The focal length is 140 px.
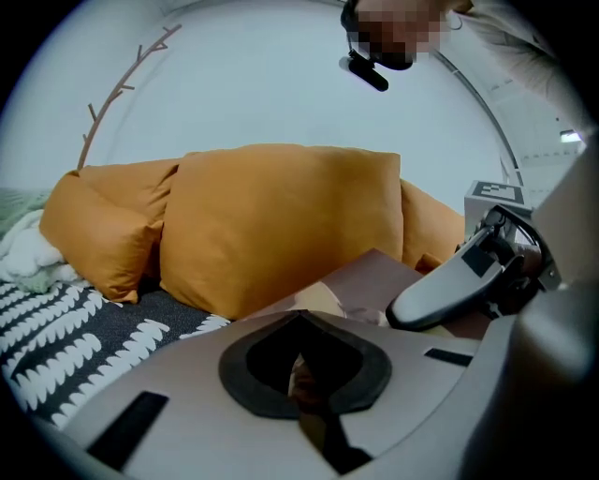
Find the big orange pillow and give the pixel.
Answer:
(280, 226)

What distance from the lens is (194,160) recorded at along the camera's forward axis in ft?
0.718

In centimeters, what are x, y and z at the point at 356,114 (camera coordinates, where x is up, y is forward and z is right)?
(50.8, 43.7, 23.1)

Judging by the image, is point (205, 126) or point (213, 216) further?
point (205, 126)

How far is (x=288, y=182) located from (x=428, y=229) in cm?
31.7

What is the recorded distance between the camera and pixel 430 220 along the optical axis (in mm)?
257

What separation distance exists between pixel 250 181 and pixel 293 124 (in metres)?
0.403

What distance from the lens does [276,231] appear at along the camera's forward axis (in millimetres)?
193

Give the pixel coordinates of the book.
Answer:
(373,277)

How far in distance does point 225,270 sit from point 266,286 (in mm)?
71

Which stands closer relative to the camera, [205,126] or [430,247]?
[430,247]

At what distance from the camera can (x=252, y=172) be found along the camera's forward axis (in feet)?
0.652

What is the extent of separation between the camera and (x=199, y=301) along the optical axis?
0.718 feet

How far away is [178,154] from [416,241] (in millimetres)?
819

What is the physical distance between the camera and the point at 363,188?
192 mm

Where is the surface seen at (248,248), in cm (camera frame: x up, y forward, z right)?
(-1.3, 19.7, -7.3)

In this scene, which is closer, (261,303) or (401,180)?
(261,303)

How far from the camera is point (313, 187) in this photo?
192 millimetres

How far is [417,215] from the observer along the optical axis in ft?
0.832
